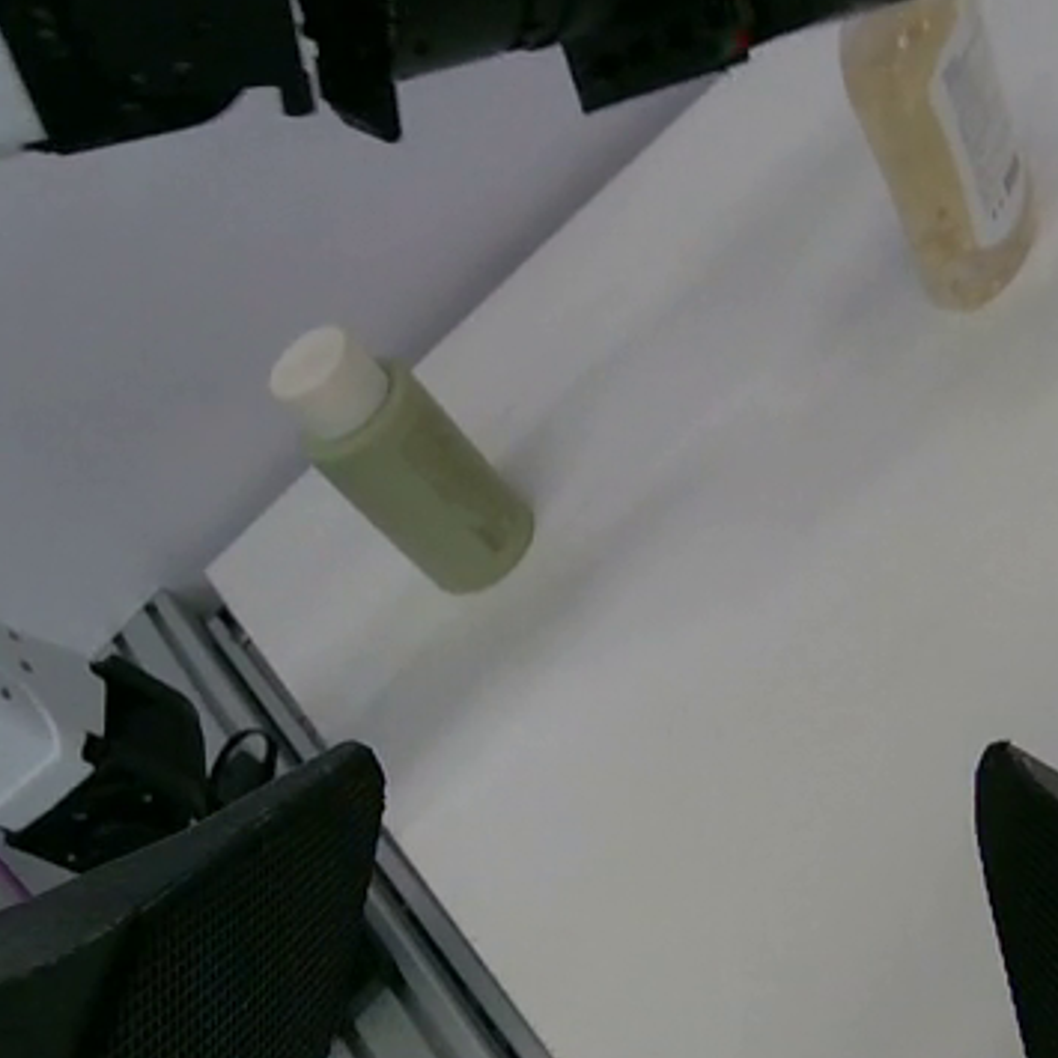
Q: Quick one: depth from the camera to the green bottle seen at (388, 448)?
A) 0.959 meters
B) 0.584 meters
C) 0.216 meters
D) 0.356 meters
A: B)
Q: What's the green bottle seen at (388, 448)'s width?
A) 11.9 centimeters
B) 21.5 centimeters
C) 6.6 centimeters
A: C)
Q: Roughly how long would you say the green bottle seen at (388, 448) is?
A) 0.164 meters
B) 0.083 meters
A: A)
